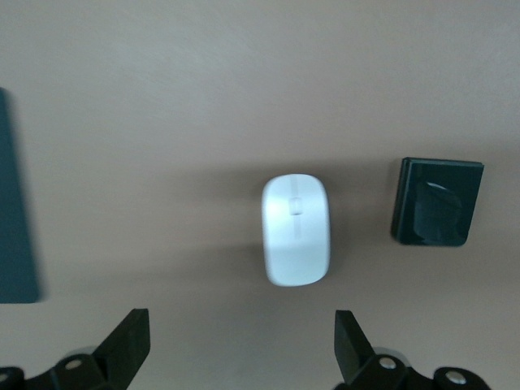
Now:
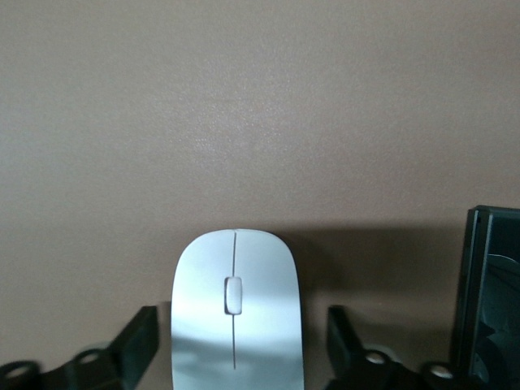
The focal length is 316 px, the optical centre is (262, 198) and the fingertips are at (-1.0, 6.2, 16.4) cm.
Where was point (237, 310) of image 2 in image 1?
[300, 212]
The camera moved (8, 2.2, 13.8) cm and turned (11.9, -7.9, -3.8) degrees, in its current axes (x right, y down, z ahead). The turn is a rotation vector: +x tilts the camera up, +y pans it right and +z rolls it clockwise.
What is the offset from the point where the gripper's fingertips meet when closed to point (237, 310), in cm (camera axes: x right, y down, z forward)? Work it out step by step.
In image 1: (300, 212)
Lens distortion: small
Corrected for the turn = (300, 212) rotated by (-11.9, 7.9, 3.8) degrees = (344, 285)
Disparity in x = 344 - 237 = 107 px
Pixels from centre = 344 - 262 = 82 px
Depth = (focal length * move right - pixels from centre * move ahead) / disparity = (316 * 8 - 82 * 13.8) / 107 = (2528 - 1131.6) / 107 = 1396.4 / 107 = 13.1 cm
Right of the camera = (x - centre x) * depth / focal length = (237 - 262) * 13.1 / 316 = -1.0 cm
Down from the camera = (y - centre y) * depth / focal length = (310 - 198) * 13.1 / 316 = 4.6 cm
From the fingertips = (right, down, depth) - fingertips = (-1.0, 4.6, 13.1) - (-1.0, 6.2, 16.4) = (0.0, -1.6, -3.3) cm
Would the fingertips close on that exact spot? no
